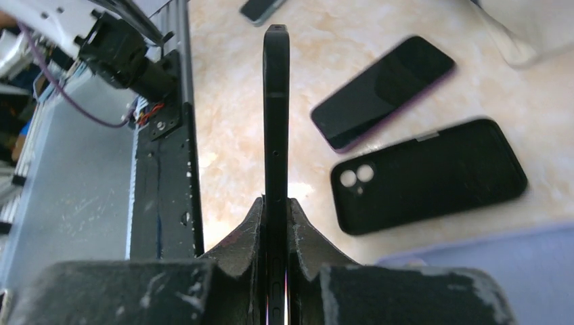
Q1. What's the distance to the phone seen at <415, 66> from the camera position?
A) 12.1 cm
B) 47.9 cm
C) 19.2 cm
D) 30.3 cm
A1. D) 30.3 cm

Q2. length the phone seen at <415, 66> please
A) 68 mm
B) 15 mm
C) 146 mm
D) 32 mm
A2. C) 146 mm

